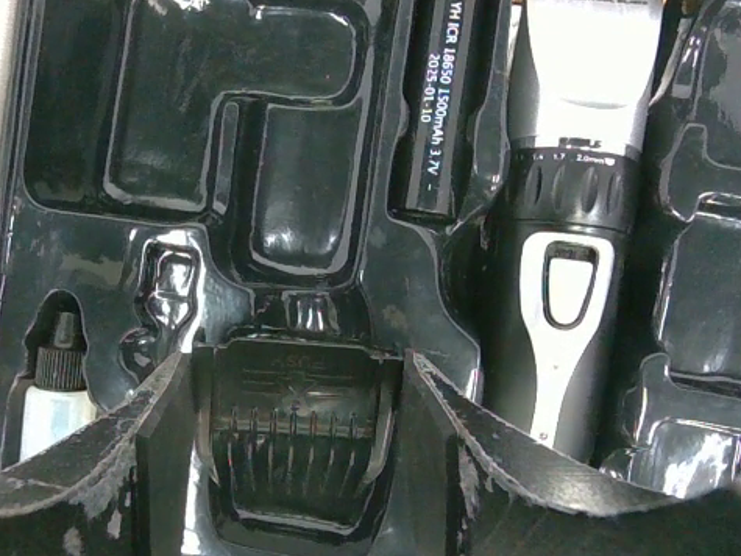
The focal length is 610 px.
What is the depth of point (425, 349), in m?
0.169
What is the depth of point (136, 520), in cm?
8.3
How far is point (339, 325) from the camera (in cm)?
17.0
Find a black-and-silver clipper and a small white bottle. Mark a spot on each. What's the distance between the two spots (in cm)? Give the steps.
Black-and-silver clipper: pixel (590, 14), depth ~ 16.9 cm
Small white bottle: pixel (60, 408), depth ~ 17.5 cm
Difference in the image plane ~ 18.7 cm
Depth difference = 17.5 - 16.9 = 0.6 cm
Straight-line distance = sqrt(difference in the image plane**2 + depth difference**2) = sqrt(18.7**2 + 0.6**2) = 18.7 cm
